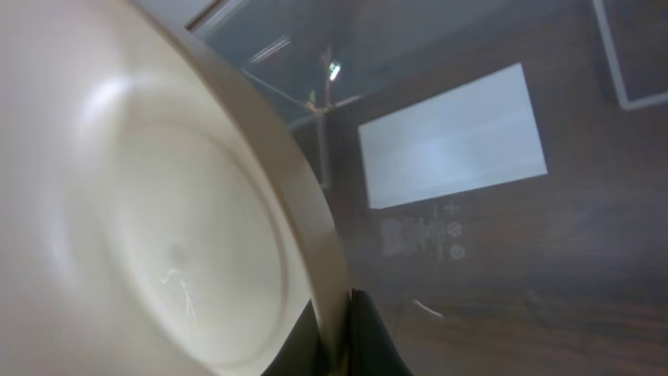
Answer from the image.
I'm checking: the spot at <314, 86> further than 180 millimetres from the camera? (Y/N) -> Y
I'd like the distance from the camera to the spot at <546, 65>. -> 20.5 centimetres
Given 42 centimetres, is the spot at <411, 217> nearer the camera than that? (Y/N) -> Y
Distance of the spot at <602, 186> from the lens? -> 18.4 centimetres
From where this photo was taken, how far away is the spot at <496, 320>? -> 21.2 centimetres
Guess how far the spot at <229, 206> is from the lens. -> 11.7 centimetres
